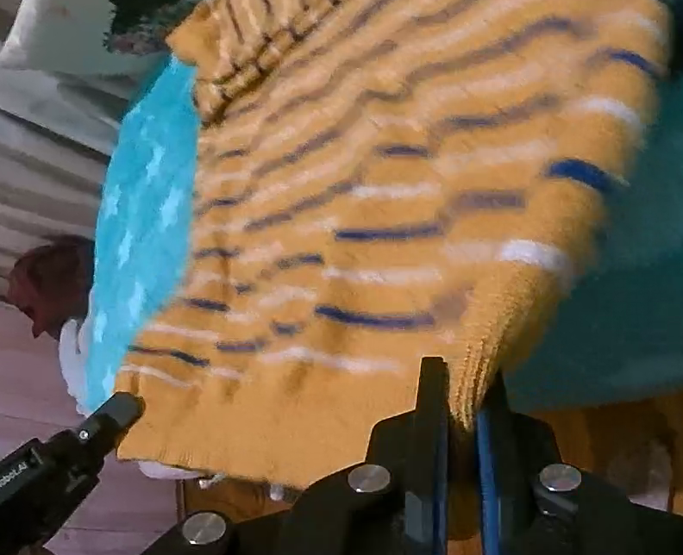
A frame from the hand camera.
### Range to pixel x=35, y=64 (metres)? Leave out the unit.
0.651

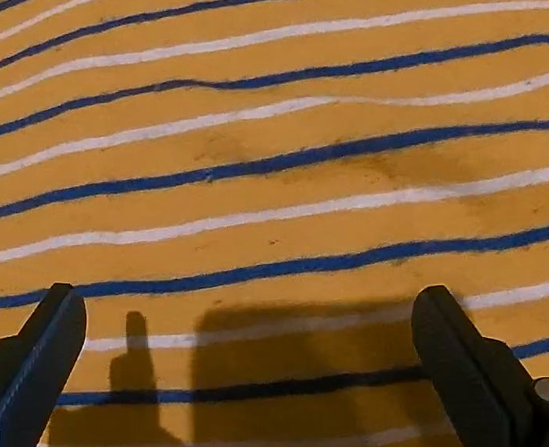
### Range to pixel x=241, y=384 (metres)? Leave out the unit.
0.157

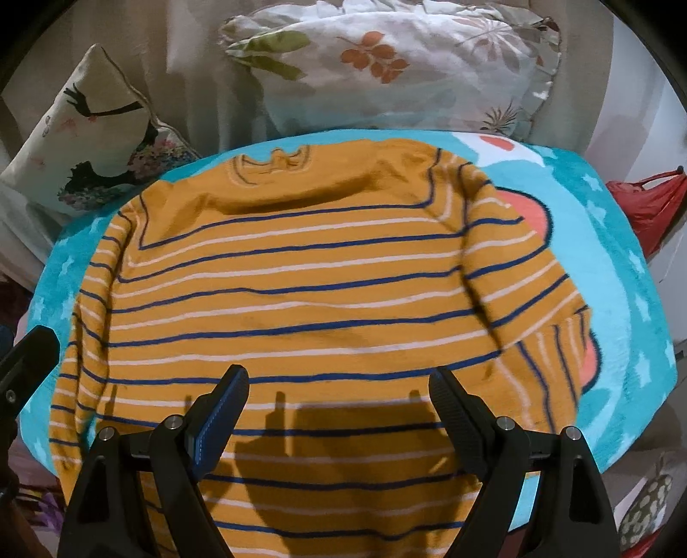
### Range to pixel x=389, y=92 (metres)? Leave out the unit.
0.278

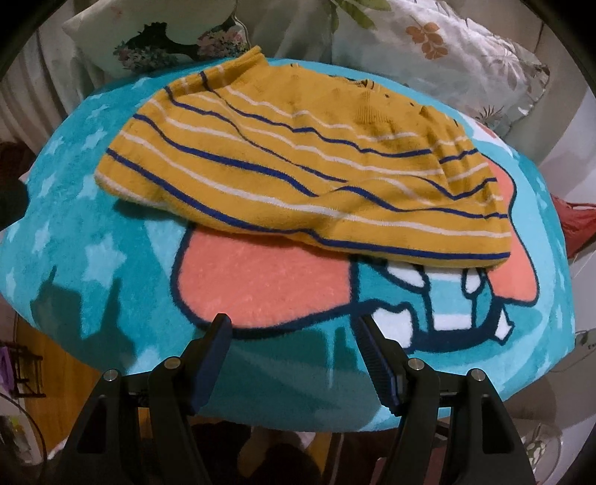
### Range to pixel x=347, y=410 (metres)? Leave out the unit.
0.134

